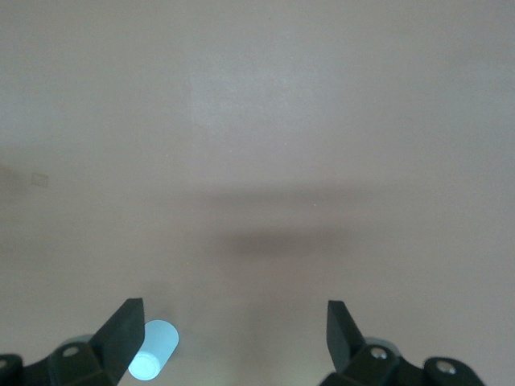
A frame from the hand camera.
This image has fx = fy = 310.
Q: What's the left-right separation from the fingertips to the blue cup near column 154, row 360?
A) 6.2 inches left
B) 6.2 inches right
A: A)
Q: How far forward, along the gripper's axis, is the blue cup near column 154, row 360 from the tips of the jaws?
A) 12.3 inches
B) 27.0 inches
C) 18.2 inches
A: A)
Q: vertical offset of the blue cup near column 154, row 360 from the tool axis in the gripper's own frame?
A) 9.7 inches down
B) 9.7 inches up
A: A)
